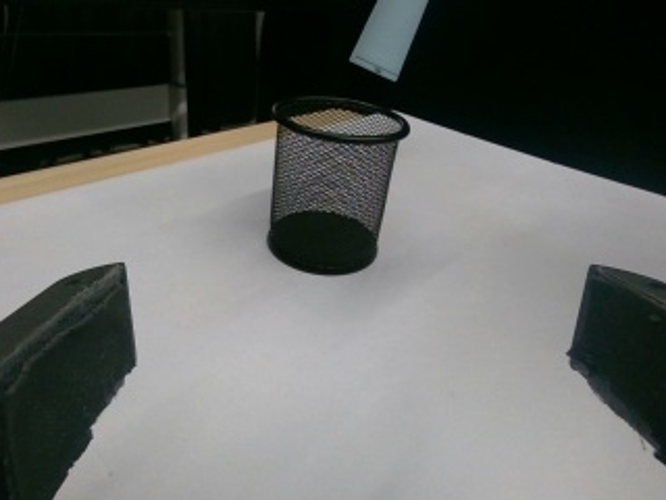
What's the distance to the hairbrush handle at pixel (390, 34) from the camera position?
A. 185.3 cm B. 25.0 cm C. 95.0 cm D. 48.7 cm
B
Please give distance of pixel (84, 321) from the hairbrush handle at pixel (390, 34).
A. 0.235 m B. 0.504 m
A
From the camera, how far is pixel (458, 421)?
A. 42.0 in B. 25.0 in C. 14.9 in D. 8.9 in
D
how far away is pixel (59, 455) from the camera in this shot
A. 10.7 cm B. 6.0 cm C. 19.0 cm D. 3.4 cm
B
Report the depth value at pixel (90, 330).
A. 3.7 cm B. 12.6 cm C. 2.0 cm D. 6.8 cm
D
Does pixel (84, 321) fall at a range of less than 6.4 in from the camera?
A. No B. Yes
B
